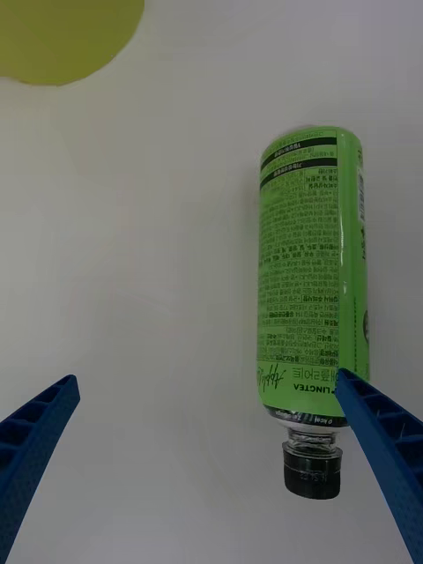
Operator: Distance, the surface at (219,76) to the surface at (91,194)?
A. 5.7 in
B. 17.2 in
C. 3.2 in
D. 9.9 in
Robot: A
Operator: Distance, the surface at (380,318) to the surface at (310,113)?
A. 6.4 in
B. 15.6 in
C. 4.1 in
D. 10.0 in
Robot: A
Operator: Distance, the surface at (182,131) to the surface at (34,355)?
A. 8.1 in
B. 17.8 in
C. 1.7 in
D. 3.7 in
Robot: A
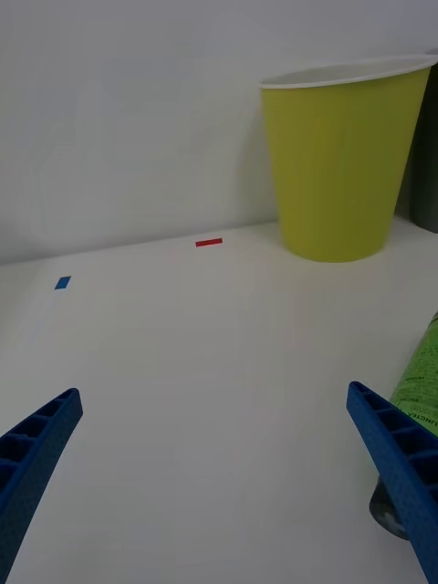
Operator: Distance, the surface at (278,282) to the surface at (54,139)?
A. 26.0 in
B. 16.1 in
Robot: B
Operator: Distance, the surface at (71,369) to the surface at (100,175)?
A. 13.3 in
B. 42.9 in
C. 7.4 in
D. 23.8 in
Robot: A
Operator: Distance, the surface at (183,126) to the surface at (271,537)?
A. 21.0 in
B. 4.7 in
C. 10.0 in
Robot: A
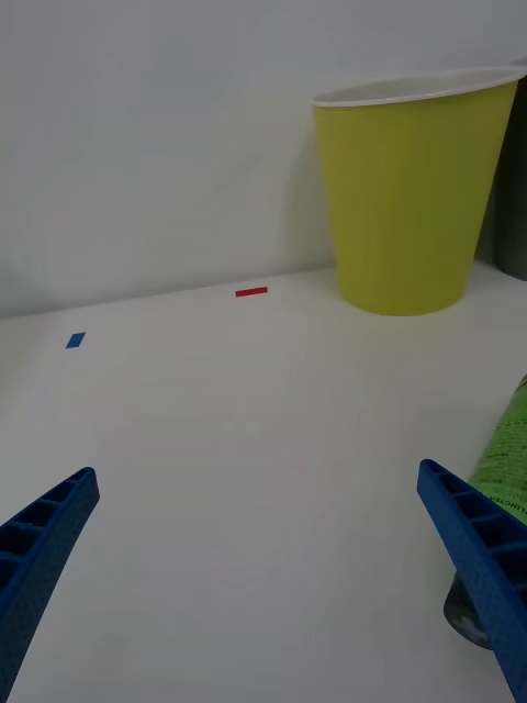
Operator: Distance, the surface at (437,550) to the surface at (163,584)?
A. 7.0 in
B. 0.9 in
C. 3.6 in
D. 1.8 in
Robot: A
Operator: Distance, the surface at (157,34) to the surface at (244,169)?
A. 6.8 in
B. 11.2 in
Robot: A
Operator: Distance, the surface at (257,263) to the surface at (453,299)?
A. 10.9 in
B. 2.4 in
C. 5.1 in
Robot: A
